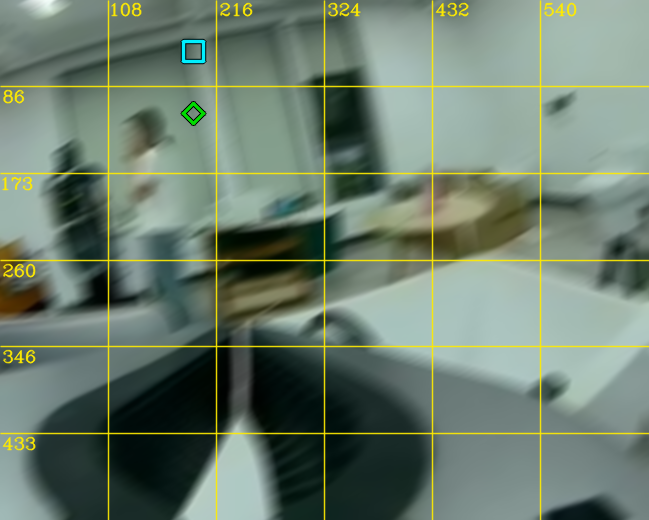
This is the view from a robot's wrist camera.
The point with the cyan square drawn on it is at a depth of 249 cm.
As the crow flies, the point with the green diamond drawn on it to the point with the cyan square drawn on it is 64 cm.
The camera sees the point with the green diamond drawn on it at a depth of 273 cm.
